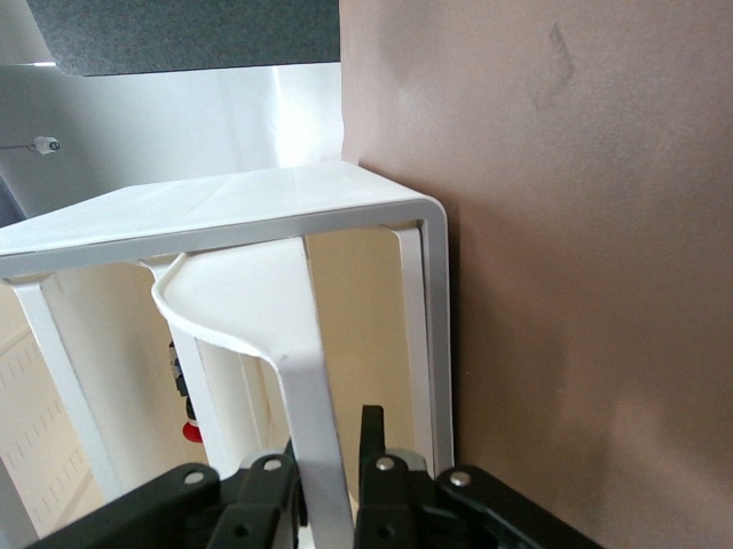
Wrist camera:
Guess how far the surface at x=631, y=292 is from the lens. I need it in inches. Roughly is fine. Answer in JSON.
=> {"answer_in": 5}
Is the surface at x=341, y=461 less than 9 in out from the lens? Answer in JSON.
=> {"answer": true}
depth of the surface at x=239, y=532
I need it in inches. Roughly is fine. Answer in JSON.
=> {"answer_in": 3}
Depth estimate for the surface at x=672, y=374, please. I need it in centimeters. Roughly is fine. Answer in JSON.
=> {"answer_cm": 11}
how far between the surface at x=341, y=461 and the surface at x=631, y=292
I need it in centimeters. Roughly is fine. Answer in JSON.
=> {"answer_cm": 9}
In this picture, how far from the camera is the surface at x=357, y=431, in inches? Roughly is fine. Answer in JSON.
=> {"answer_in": 12}
